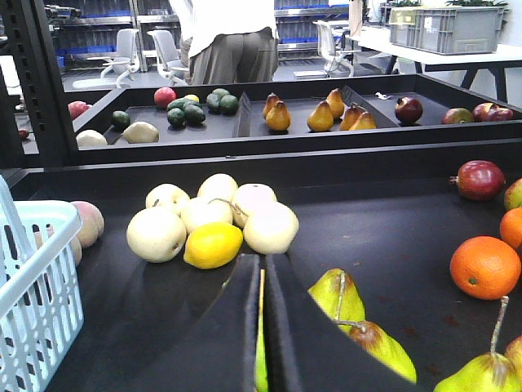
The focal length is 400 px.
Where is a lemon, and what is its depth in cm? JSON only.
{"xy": [214, 242], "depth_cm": 57.8}
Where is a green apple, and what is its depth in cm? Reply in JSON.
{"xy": [157, 232], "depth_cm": 58.9}
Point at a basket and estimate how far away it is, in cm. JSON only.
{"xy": [31, 354], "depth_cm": 37.9}
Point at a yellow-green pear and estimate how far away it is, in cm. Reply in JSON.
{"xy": [336, 293], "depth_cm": 42.7}
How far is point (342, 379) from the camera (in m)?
0.060
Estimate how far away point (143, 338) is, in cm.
48.1
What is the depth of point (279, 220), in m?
0.598
